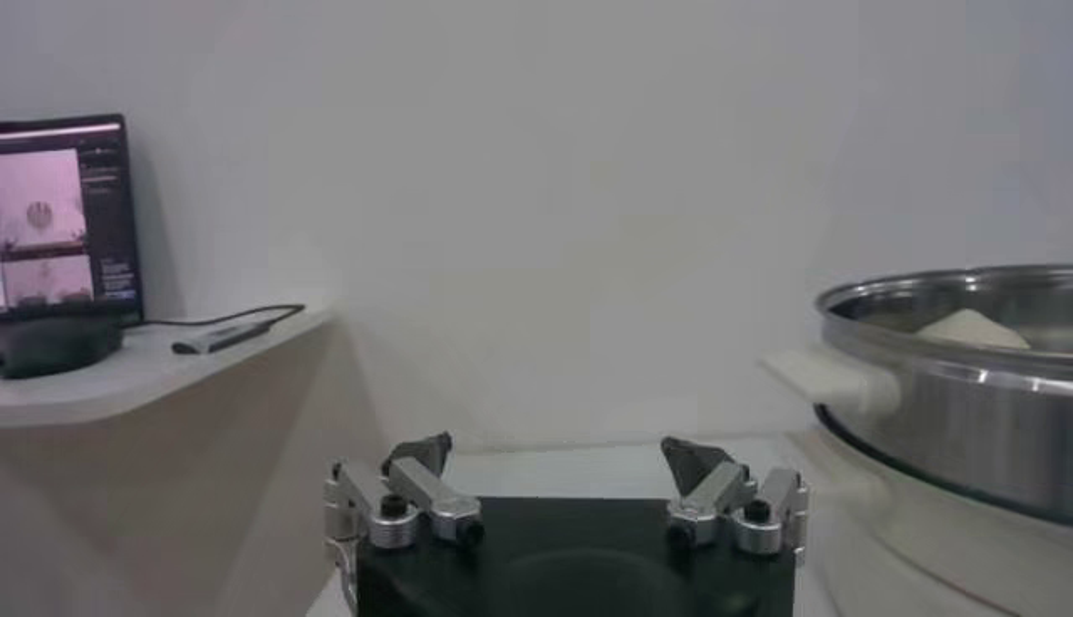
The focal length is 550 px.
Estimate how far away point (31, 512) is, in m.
0.786
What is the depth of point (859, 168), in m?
0.622
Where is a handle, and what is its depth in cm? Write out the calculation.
Location: (840, 383)
Edges: (773, 356), (897, 407)
Size in the image = √((897 − 773)² + (407 − 356)²) = 134 px
Actual size ≈ 8.1 cm
Depth = focal length × actual size / size in the image = 550 × 8.1 / 134 = 33.2 cm
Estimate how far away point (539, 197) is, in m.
0.661
